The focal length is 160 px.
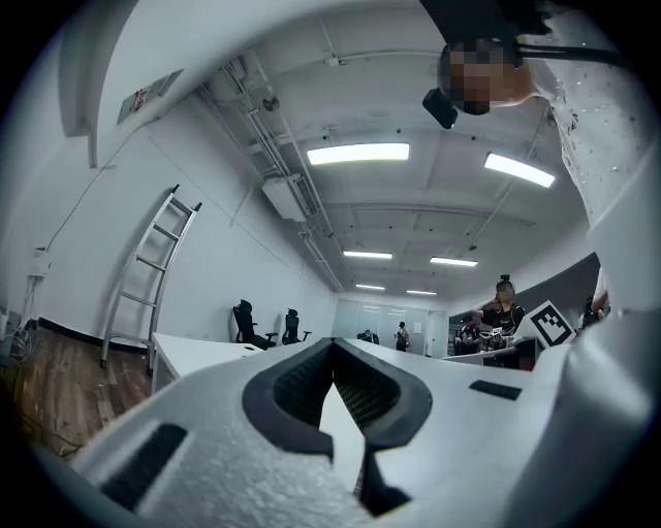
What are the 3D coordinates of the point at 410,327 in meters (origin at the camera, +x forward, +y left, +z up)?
(5.860, -3.332, -2.726)

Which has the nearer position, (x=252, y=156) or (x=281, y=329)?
(x=252, y=156)

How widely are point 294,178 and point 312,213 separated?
2.763ft

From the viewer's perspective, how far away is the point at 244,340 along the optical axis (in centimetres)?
217.1

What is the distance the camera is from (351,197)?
3182mm

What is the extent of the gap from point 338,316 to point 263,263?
4659 millimetres

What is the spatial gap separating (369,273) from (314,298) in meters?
2.784

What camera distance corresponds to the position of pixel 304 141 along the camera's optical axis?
2.149 metres

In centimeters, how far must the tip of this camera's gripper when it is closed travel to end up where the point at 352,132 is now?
262.5

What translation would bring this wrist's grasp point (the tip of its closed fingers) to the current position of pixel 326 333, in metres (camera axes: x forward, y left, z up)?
(6.512, 0.198, -3.134)

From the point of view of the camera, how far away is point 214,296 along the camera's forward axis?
6.619ft

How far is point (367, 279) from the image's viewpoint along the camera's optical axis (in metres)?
6.963

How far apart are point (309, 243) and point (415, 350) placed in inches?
233.34

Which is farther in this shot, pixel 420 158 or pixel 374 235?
pixel 374 235

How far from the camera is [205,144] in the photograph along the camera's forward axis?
146.5 centimetres

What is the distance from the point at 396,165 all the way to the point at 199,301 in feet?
12.226

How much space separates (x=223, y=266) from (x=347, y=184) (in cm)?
269.0

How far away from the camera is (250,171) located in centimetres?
236.0

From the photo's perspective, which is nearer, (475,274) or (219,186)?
(219,186)

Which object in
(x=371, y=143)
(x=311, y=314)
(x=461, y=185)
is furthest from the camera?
(x=311, y=314)

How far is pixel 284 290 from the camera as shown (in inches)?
152.84

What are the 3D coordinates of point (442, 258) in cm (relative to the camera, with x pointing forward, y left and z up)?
(325.9, -265.6, 10.6)

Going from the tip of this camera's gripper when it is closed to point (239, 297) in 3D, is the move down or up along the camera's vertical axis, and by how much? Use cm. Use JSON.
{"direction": "down", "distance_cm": 56.7}

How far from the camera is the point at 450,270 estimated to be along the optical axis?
5.406m

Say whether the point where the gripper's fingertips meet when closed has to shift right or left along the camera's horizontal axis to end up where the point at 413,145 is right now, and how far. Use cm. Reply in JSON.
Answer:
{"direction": "right", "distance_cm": 124.9}

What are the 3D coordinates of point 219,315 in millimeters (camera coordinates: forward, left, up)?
(2107, 1778, -837)

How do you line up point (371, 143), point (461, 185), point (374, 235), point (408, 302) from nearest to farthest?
1. point (371, 143)
2. point (461, 185)
3. point (374, 235)
4. point (408, 302)
